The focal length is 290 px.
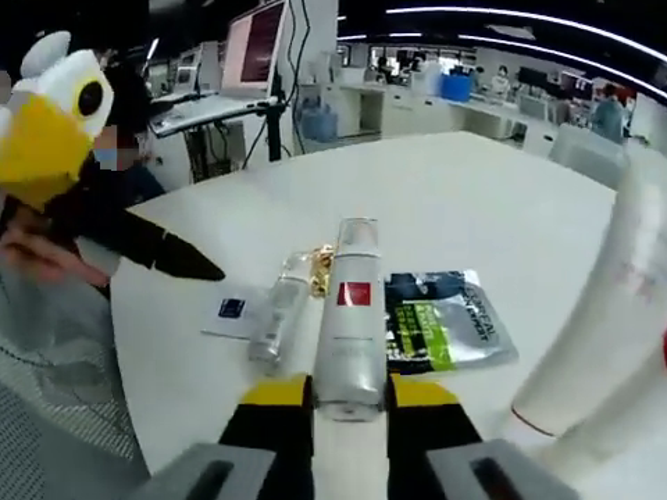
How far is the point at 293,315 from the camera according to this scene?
0.710 feet

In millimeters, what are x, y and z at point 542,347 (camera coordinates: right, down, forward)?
(185, 89, 202)

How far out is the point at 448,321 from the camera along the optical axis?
23.5 centimetres

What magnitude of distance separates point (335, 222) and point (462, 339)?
22.4 centimetres

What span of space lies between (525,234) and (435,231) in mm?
148

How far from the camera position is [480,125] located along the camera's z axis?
107.88 inches

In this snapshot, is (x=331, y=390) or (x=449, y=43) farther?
(x=449, y=43)

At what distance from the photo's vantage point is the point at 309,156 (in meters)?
0.640

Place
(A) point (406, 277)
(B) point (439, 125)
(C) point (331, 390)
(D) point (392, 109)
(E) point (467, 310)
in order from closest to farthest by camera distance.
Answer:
(C) point (331, 390) → (E) point (467, 310) → (A) point (406, 277) → (B) point (439, 125) → (D) point (392, 109)

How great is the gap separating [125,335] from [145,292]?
0.202 feet

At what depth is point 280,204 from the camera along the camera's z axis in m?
0.433

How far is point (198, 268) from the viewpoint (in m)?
0.173

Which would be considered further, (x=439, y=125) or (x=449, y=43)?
(x=449, y=43)

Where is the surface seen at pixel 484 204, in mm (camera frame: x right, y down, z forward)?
(252, -76, 441)

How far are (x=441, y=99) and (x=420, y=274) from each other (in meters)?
2.692

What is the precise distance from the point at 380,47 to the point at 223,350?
5.926 m

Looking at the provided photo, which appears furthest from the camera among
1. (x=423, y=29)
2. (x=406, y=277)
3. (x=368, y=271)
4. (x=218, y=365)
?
(x=423, y=29)

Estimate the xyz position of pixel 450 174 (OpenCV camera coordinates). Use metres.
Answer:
(0.241, -0.158, 0.557)

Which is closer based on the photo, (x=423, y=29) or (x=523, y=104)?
(x=523, y=104)

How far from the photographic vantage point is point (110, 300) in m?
0.256

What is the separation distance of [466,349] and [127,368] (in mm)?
287

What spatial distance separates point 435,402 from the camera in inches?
3.27

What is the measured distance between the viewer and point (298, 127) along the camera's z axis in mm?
3707
